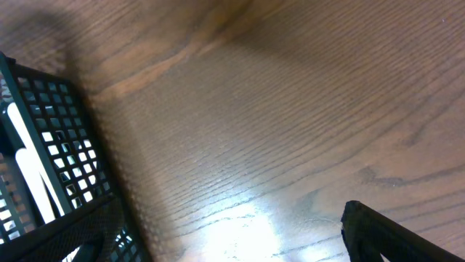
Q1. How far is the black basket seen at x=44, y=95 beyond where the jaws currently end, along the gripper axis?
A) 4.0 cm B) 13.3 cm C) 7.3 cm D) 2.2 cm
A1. B

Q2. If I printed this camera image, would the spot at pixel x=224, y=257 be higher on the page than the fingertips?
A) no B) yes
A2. A

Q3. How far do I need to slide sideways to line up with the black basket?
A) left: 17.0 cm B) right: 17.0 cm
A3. A

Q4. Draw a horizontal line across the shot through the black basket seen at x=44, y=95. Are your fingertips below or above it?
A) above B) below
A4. B

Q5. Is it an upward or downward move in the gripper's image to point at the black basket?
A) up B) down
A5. A

